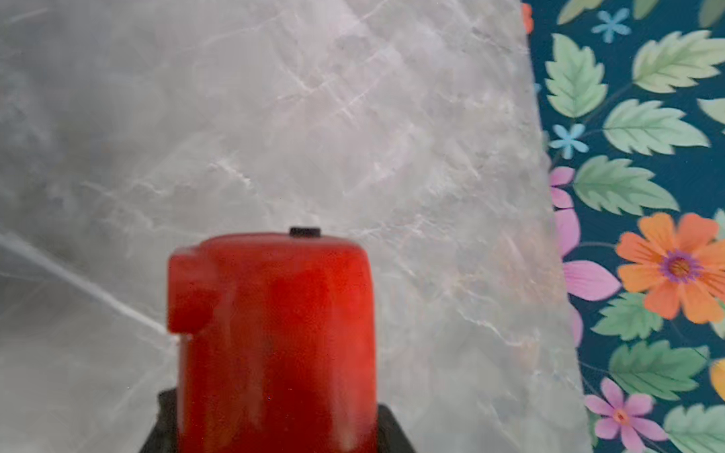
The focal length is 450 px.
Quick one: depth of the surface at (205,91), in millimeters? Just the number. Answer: 177
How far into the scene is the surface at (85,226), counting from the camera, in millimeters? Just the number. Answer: 140
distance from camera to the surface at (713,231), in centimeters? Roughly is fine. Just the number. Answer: 42
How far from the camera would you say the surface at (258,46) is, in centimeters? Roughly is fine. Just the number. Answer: 20
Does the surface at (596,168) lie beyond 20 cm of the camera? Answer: Yes.
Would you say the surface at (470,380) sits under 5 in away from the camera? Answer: No.
